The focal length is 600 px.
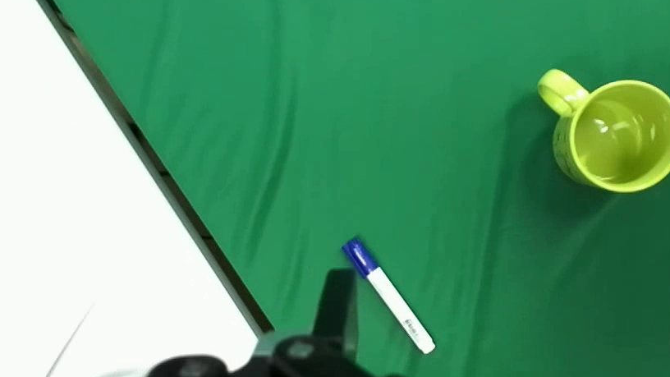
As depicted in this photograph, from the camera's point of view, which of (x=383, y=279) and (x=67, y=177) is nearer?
(x=383, y=279)

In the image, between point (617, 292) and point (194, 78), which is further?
point (194, 78)

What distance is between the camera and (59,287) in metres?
0.648

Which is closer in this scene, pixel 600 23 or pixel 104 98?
pixel 600 23

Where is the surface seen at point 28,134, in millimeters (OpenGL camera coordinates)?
(-300, 52, -643)

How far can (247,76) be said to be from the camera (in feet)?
1.954

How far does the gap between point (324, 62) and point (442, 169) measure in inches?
5.91

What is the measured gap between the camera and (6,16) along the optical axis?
64.1 cm

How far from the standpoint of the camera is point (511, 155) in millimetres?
549

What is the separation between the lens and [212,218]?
2.001 ft

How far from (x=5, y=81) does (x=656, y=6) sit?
2.045 ft

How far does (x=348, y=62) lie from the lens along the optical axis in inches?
22.63

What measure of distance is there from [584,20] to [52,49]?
50.8cm

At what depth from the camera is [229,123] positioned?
1.974 ft

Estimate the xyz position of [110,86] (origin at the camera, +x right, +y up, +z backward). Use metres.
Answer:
(-0.216, 0.098, -0.626)

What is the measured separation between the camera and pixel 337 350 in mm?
118

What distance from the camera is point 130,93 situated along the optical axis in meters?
0.621

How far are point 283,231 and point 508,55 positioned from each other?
0.886 ft

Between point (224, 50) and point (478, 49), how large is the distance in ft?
0.787

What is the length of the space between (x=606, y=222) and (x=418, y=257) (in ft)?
0.588

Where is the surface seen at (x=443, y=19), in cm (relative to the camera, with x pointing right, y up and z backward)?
(10.1, 15.5, -55.6)
